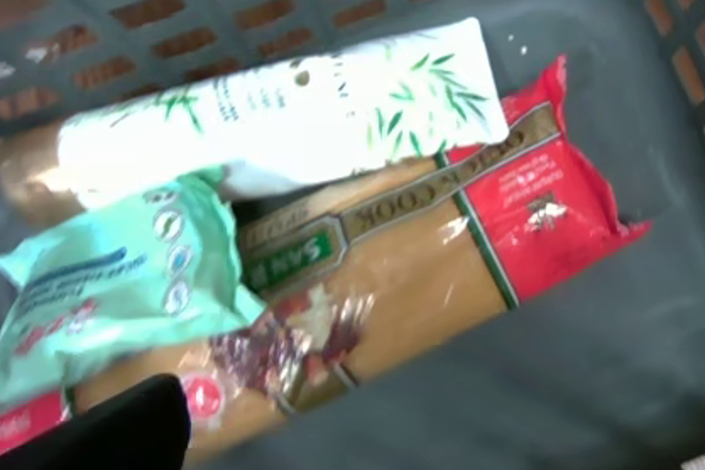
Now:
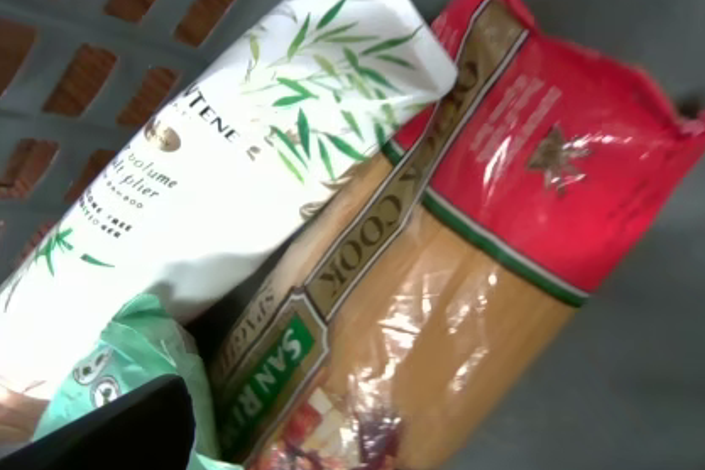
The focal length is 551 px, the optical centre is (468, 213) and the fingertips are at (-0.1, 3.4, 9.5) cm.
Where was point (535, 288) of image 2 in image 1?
[493, 282]
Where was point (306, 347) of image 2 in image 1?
[324, 255]
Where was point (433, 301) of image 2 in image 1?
[430, 261]
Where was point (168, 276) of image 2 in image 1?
[232, 164]
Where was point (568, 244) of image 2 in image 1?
[525, 265]
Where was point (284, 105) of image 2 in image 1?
[394, 98]
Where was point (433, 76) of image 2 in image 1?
[491, 128]
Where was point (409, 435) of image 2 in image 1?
[365, 344]
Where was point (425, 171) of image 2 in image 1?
[463, 180]
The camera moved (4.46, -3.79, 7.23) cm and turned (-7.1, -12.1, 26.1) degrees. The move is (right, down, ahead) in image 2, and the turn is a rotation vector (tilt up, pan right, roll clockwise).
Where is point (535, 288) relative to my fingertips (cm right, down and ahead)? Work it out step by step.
Same point in image 1: (493, 282)
Lens distortion: small
With the camera's turn undone = (493, 282) rotated by (7.1, 12.1, -26.1) degrees = (622, 171)
Disparity in y = 171 - 288 = -117 px
Pixels from centre = 171 - 213 = -42 px
Depth = (focal length * move down - pixels from centre * move ahead) / disparity = (551 * (-3.79) - (-42) * 7.23) / (-117) = (-2088.29 - (-303.66)) / (-117) = -1784.63 / (-117) = 15.3 cm
Right of the camera = (x - centre x) * depth / focal length = (535 - 468) * 15.3 / 551 = 1.9 cm
Down from the camera = (y - centre y) * depth / focal length = (288 - 213) * 15.3 / 551 = 2.1 cm
Offset = (right, down, depth) - fingertips = (1.9, 2.1, 15.3) - (-0.1, 3.4, 9.5) = (2.0, -1.3, 5.8) cm
Would the fingertips close on that exact spot? no
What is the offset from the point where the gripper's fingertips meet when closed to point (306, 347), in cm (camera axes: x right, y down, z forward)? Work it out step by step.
Same point in image 1: (324, 255)
Lens distortion: small
With the camera's turn undone = (324, 255) rotated by (7.1, 12.1, -26.1) degrees = (457, 220)
Disparity in x = 457 - 306 = 151 px
Pixels from centre = 457 - 468 = -11 px
Depth = (focal length * move right - pixels from centre * move ahead) / disparity = (551 * 4.46 - (-11) * 7.23) / 151 = (2457.46 - (-79.53)) / 151 = 2536.99 / 151 = 16.8 cm
Right of the camera = (x - centre x) * depth / focal length = (306 - 468) * 16.8 / 551 = -4.9 cm
Down from the camera = (y - centre y) * depth / focal length = (347 - 213) * 16.8 / 551 = 4.1 cm
Offset = (right, down, depth) - fingertips = (-4.9, 4.1, 16.8) - (-0.1, 3.4, 9.5) = (-4.8, 0.7, 7.3) cm
Would the fingertips close on that exact spot? no
